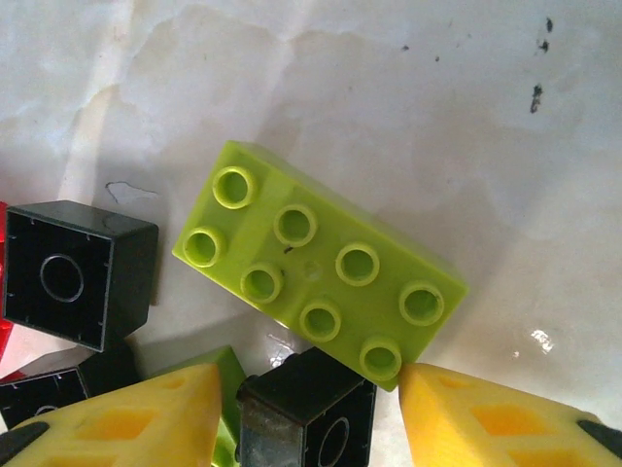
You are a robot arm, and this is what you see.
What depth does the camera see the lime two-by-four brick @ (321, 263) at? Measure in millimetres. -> Somewhere near 87 millimetres.
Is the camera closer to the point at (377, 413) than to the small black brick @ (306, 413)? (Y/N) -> N
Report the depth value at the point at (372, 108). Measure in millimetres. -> The camera is 97 millimetres from the point at (372, 108).
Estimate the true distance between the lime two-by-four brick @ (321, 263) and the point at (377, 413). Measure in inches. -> approx 2.2 inches
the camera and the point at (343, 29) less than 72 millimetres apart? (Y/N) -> N
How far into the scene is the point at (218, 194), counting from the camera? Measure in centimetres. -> I'd estimate 8.5 centimetres.
